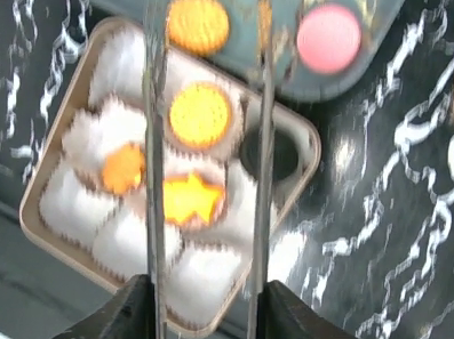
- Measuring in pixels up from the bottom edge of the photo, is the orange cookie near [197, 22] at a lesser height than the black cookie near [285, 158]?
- No
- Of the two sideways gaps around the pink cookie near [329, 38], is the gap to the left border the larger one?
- Yes
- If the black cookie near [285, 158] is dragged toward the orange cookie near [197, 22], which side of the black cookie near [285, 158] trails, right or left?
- Right
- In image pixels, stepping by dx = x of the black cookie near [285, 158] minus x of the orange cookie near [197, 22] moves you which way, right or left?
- Right
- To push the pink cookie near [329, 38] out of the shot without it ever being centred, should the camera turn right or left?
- Left
